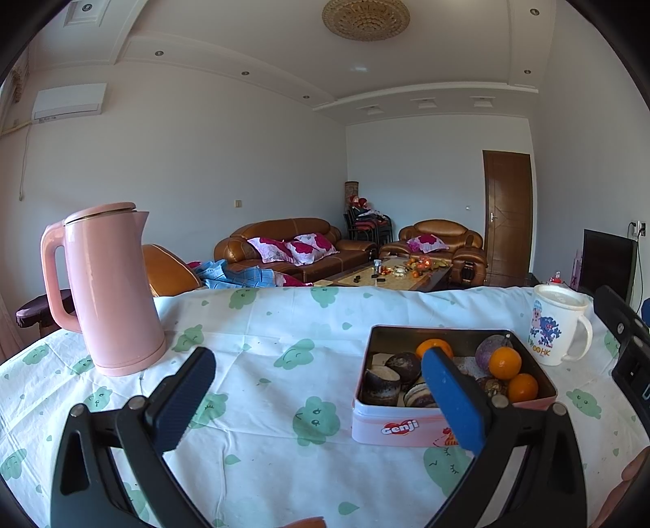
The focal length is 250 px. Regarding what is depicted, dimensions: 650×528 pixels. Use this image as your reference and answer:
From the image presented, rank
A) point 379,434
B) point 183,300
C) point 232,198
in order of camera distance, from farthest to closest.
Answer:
point 232,198
point 183,300
point 379,434

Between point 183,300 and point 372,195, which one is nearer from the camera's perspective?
point 183,300

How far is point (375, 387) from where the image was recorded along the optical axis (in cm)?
20.9

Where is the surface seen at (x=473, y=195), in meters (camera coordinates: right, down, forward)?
(2.597, -1.381, 3.399)

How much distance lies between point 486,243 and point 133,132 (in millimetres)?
5054

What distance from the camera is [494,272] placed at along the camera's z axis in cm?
347.1

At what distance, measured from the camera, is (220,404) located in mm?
227

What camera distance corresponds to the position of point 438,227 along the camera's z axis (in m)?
3.536

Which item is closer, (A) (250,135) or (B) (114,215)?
(B) (114,215)

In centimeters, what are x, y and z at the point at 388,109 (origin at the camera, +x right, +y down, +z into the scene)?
(120.7, -289.6, 342.9)

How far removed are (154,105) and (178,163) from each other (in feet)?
2.457

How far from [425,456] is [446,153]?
4.553 m

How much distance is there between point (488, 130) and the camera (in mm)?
2912

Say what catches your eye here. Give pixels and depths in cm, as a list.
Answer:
- kettle (110, 288): 23.8 cm
- table (264, 406): 22.8 cm
- pink tin (410, 427): 16.3 cm

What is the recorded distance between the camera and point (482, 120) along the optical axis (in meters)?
2.911

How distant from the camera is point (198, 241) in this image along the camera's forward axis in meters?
2.464

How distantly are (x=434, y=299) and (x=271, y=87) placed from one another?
370.6 centimetres

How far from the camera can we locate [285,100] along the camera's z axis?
3083 mm
